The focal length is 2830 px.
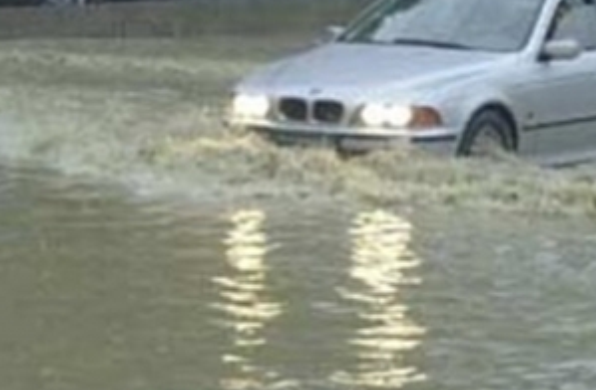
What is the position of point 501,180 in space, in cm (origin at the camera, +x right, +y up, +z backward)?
(121, 9, -1679)

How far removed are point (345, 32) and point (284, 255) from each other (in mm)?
4228

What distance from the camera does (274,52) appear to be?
93.5ft

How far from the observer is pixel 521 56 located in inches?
695

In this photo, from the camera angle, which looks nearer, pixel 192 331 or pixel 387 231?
pixel 192 331

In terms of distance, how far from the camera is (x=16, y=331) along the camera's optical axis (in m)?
12.2

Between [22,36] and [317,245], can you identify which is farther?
[22,36]

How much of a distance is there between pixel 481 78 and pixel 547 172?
722 mm

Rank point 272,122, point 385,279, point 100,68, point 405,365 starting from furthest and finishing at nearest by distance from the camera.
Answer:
point 100,68
point 272,122
point 385,279
point 405,365

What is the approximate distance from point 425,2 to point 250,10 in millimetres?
12185

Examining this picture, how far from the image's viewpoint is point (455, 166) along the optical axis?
55.2ft

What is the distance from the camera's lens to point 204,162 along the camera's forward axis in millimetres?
17627

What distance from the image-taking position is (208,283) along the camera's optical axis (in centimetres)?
1373

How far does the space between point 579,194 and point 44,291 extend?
4.36 meters

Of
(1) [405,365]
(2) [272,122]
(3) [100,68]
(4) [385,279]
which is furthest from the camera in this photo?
(3) [100,68]

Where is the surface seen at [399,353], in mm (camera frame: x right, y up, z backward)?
(425, -663, -11843)

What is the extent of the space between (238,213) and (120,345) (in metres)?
4.38

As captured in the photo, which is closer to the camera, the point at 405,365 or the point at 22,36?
the point at 405,365

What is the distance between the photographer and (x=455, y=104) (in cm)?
1699

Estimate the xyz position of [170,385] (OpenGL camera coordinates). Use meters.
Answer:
(-0.49, -0.74, -10.99)

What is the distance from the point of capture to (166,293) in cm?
1343

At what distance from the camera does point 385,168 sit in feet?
55.0

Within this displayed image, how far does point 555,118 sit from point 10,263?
4.86 meters
